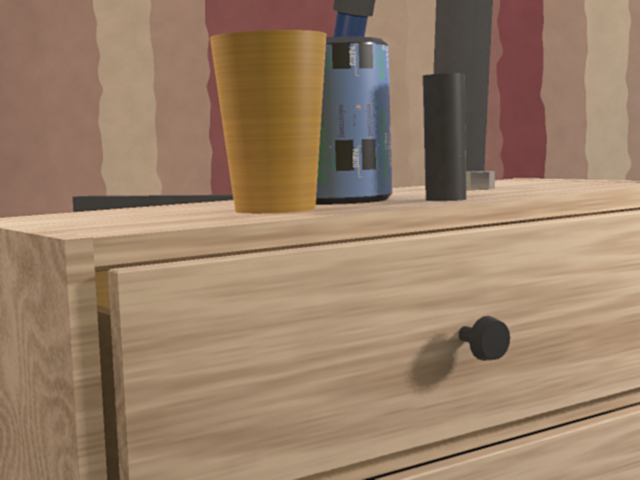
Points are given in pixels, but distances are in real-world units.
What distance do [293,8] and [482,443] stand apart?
278.3cm

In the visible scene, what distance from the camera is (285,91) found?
0.599m

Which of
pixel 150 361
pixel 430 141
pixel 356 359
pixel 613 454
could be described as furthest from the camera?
pixel 613 454

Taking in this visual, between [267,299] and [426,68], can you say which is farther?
[426,68]

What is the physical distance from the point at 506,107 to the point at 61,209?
61.69 inches

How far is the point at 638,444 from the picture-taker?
735 mm

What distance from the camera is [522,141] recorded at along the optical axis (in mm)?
3574

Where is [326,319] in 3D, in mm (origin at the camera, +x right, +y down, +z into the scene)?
(4, 45, 567)

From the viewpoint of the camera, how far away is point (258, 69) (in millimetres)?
595

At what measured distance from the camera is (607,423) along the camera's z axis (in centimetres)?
71.4

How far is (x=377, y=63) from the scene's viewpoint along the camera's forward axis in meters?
0.667

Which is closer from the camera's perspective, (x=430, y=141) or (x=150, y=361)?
(x=150, y=361)

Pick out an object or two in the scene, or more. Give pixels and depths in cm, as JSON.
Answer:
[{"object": "can", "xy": [355, 123], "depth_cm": 66.1}, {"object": "cylinder", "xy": [444, 137], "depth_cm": 66.0}]

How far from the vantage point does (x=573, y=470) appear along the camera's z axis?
69.6cm

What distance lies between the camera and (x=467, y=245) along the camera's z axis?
2.050ft

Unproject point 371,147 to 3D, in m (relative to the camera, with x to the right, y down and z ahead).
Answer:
(0.034, -0.062, 0.668)

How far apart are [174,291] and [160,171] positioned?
9.011 feet

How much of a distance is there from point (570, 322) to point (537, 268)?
0.051m
